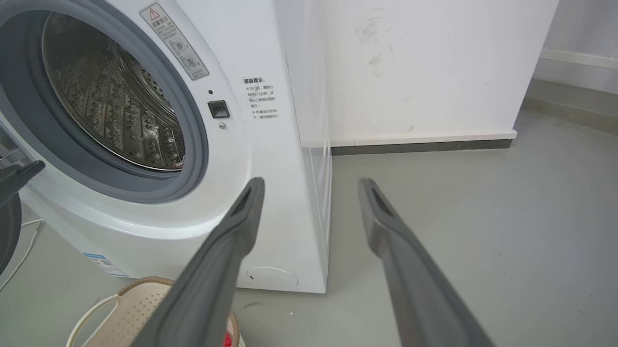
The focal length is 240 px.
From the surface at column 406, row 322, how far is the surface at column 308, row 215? 31.4 cm
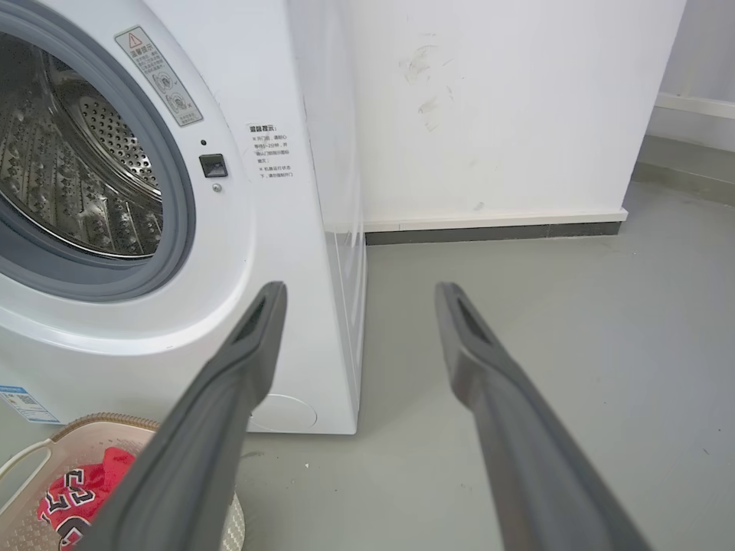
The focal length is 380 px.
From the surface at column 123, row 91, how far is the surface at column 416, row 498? 60.9 cm
